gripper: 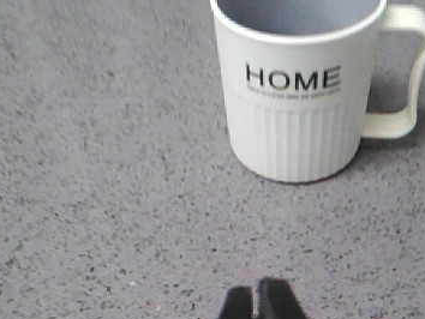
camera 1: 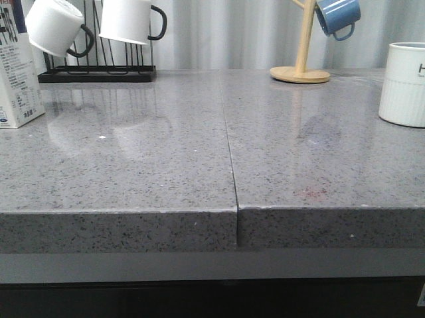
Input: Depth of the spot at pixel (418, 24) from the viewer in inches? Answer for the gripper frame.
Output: 10.8
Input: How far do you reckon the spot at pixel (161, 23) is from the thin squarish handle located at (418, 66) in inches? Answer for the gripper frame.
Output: 8.4
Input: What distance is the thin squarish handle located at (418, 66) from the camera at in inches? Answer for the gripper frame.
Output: 11.4
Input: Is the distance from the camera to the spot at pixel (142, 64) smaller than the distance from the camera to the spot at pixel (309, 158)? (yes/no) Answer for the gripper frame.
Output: no
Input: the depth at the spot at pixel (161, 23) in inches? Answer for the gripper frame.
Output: 17.4
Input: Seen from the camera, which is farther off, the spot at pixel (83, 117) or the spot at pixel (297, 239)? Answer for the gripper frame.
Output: spot at pixel (83, 117)
